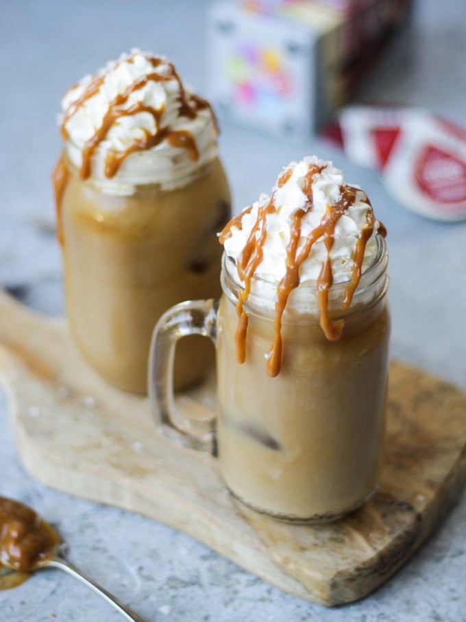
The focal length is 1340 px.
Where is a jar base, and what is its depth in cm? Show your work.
Pixel: (309, 518)
Opposite edges: (229, 492), (362, 505)
Apparent size = sqrt((362 - 229)^2 + (505 - 492)^2) = 134 px
Physical size ≈ 6.3 cm
Distance = focal length * physical size / apparent size = 1340 * 6.3 / 134 = 63.0 cm
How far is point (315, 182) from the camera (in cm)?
57.3
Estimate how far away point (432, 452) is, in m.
0.673
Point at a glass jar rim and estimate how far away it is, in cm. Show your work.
Pixel: (310, 289)
Opposite edges: (223, 290), (386, 283)
Apparent size = sqrt((386 - 223)^2 + (290 - 283)^2) = 163 px
Physical size ≈ 7.0 cm
Distance = focal length * physical size / apparent size = 1340 * 7.0 / 163 = 57.5 cm
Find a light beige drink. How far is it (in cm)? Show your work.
Pixel: (293, 349)
Opposite edges: (285, 519), (310, 157)
Apparent size = sqrt((310 - 285)^2 + (519 - 157)^2) = 363 px
Physical size ≈ 16.0 cm
Distance = focal length * physical size / apparent size = 1340 * 16.0 / 363 = 59.1 cm
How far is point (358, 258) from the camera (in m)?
0.563
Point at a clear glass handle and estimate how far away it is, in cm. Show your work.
Pixel: (164, 373)
Opposite edges: (179, 444), (181, 303)
Apparent size = sqrt((181 - 179)^2 + (444 - 303)^2) = 141 px
Physical size ≈ 6.9 cm
Distance = focal length * physical size / apparent size = 1340 * 6.9 / 141 = 65.6 cm
